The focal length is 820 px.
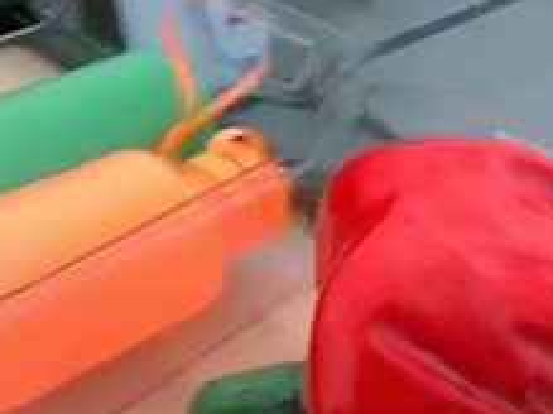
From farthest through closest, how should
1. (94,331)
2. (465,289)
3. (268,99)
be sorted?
(268,99)
(94,331)
(465,289)

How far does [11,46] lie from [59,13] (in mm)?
39

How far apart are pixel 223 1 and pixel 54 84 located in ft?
0.284

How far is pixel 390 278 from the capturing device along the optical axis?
0.253ft

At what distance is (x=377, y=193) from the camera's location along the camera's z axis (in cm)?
8.6

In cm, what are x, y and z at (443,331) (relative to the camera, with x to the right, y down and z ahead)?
(1.5, 1.2, 7.5)

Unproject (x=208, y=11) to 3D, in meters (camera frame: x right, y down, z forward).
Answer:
(-0.029, -0.093, 0.425)

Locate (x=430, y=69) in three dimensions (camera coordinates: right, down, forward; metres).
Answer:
(0.449, -0.399, 2.399)

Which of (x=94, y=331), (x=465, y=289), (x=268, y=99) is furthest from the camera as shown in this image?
(x=268, y=99)

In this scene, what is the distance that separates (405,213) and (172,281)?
261 mm

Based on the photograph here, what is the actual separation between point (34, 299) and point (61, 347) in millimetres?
33

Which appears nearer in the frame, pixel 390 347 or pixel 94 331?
pixel 390 347

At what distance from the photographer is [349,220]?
8.7cm

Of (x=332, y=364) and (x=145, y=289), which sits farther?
(x=145, y=289)

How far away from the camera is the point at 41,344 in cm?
30.4

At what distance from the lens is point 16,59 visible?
0.604m

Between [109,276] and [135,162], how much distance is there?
0.201 ft

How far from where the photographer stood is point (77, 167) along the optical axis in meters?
0.354

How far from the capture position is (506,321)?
0.242 feet

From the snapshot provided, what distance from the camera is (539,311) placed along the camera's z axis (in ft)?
0.242

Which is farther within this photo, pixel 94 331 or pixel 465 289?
pixel 94 331

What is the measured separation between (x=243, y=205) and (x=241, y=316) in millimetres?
56

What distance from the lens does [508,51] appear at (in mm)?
2489
